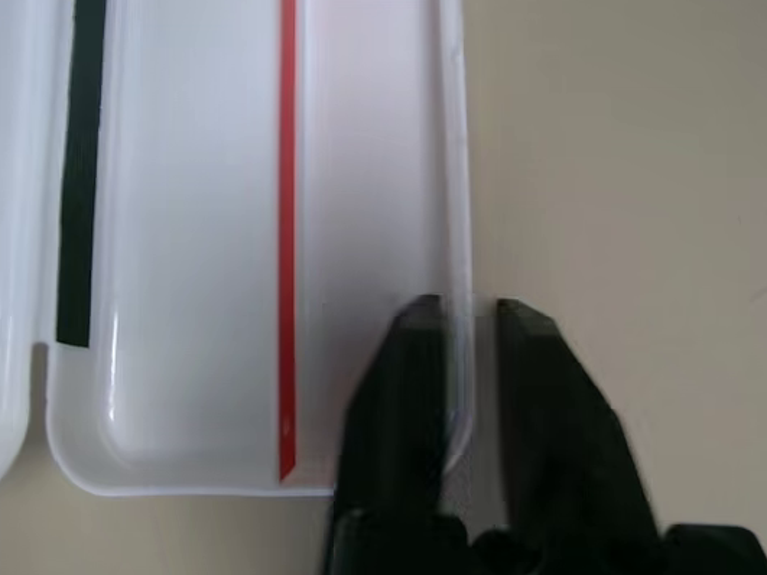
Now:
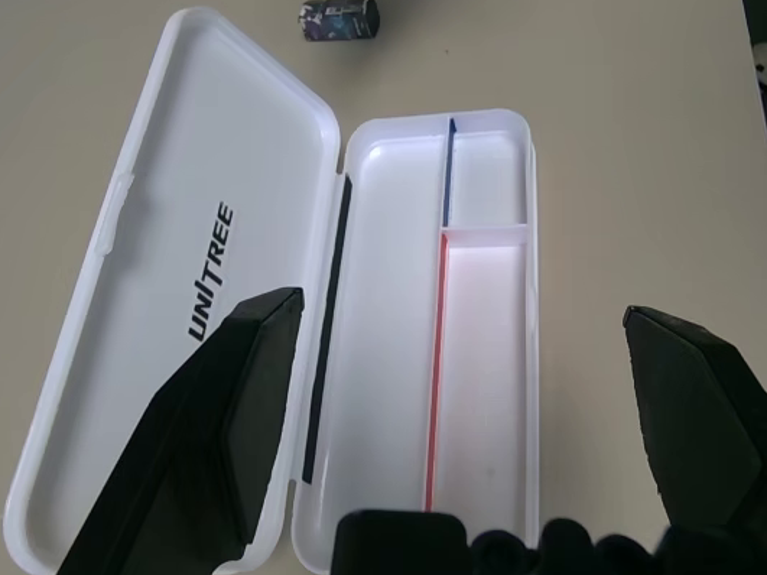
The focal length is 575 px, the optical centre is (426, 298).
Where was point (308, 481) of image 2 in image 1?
[77, 345]
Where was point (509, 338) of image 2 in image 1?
[414, 76]
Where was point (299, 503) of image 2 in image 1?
[58, 380]
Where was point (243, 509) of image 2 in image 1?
on the gripper
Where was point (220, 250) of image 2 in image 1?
out of view
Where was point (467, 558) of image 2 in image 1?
on the gripper
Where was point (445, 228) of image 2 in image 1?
out of view
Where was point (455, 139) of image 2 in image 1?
out of view
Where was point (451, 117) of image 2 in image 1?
out of view
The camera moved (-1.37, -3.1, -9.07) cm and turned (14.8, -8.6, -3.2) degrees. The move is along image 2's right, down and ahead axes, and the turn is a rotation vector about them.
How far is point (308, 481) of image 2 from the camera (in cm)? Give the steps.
In image 1: (77, 345)
Lens distortion: small
Corrected for the turn = (77, 345) rotated by (-14.8, 8.6, 3.2) degrees = (166, 474)
Parallax in x = 166 - 308 = -142 px
Pixels from centre = 166 - 426 = -260 px
Depth = (focal length * move right - pixels from centre * move ahead) / parallax = (575 * (-1.37) - (-260) * (-9.07)) / (-142) = (-787.75 - 2358.2) / (-142) = -3145.95 / (-142) = 22.2 cm
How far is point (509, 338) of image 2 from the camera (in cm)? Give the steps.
In image 1: (414, 76)
Lens distortion: small
Corrected for the turn = (414, 76) rotated by (-14.8, 8.6, 3.2) degrees = (507, 235)
Parallax in y = 235 - 338 = -103 px
Pixels from centre = 235 - 298 = -63 px
Depth = (focal length * move down - pixels from centre * move ahead) / parallax = (575 * (-3.1) - (-63) * (-9.07)) / (-103) = (-1782.5 - 571.41) / (-103) = -2353.91 / (-103) = 22.9 cm
